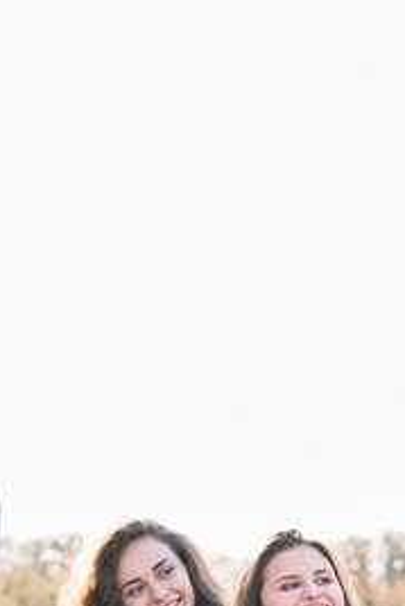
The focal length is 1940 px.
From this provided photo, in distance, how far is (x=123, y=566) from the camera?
15.1ft

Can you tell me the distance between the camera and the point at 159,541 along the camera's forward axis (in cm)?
463

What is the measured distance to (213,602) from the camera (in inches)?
181

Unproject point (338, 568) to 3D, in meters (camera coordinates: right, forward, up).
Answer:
(0.31, 4.35, -0.60)

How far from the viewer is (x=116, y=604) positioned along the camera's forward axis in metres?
4.63

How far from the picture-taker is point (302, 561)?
429cm

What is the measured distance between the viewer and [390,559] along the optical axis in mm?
16662

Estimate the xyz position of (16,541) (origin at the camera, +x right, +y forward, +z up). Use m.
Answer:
(-1.83, 18.94, -2.34)

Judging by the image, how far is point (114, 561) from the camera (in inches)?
183

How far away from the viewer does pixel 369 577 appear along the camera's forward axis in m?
16.4

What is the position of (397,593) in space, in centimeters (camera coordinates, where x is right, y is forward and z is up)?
(159, 1577, -238)

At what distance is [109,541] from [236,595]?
1.49ft

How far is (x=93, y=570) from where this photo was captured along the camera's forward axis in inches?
184
